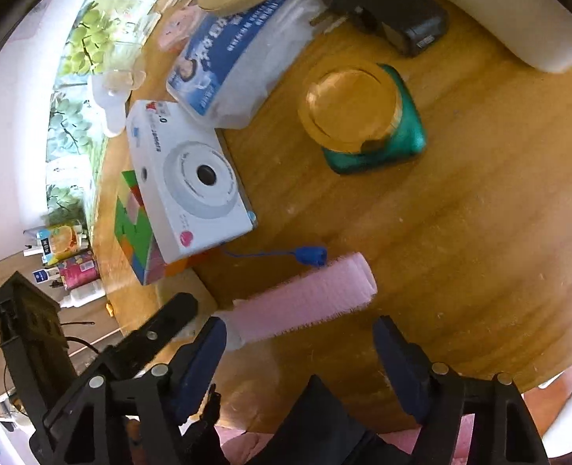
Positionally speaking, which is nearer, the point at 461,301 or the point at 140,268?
the point at 461,301

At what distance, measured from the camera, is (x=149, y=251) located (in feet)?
0.389

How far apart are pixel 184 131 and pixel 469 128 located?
0.135 meters

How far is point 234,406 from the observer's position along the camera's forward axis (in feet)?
0.722

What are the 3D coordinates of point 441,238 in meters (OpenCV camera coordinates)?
(0.067, 0.001, 0.090)

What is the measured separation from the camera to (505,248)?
73mm

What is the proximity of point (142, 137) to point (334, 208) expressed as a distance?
101mm

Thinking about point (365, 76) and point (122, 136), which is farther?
point (122, 136)

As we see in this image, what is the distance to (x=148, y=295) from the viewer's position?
266 millimetres

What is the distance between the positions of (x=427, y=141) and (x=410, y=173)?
1.6cm

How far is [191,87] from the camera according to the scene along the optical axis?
10.4 centimetres

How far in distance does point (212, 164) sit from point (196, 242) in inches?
1.71

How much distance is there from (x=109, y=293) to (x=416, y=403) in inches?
22.22

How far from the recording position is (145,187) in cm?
10.3

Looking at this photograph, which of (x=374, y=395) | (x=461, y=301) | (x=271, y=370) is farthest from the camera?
(x=271, y=370)

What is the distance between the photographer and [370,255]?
109mm

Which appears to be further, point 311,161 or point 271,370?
point 271,370

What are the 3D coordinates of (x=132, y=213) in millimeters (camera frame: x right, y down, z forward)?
(-90, -13, 122)

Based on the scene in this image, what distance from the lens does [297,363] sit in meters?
0.150

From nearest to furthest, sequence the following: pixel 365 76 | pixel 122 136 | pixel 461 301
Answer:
pixel 365 76 → pixel 461 301 → pixel 122 136

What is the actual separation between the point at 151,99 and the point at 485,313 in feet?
0.975

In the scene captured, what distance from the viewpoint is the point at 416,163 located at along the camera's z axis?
0.293 ft

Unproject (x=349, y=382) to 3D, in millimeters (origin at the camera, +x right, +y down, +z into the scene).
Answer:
(40, 95, 130)
